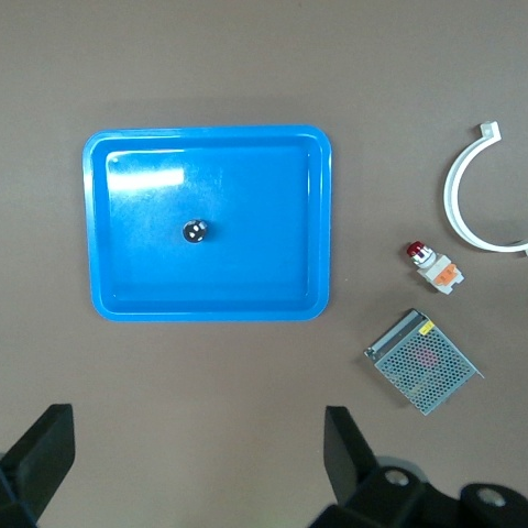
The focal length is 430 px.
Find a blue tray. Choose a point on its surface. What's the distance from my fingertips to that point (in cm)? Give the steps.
Where the fingertips would meet: at (198, 429), depth ≈ 16.4 cm
Blue tray: at (252, 182), depth ≈ 59.8 cm
Forward = object depth - fingertip depth = 59.8 - 16.4 = 43.4 cm
Right of the fingertips ≈ 4.8 cm
Down from the fingertips ≈ -18.4 cm
Straight-line distance = √(forward² + right² + down²) = √(43.4² + 4.8² + (-18.4)²) = 47.4 cm
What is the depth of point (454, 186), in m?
0.572
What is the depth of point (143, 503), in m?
0.680
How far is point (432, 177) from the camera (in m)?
0.589
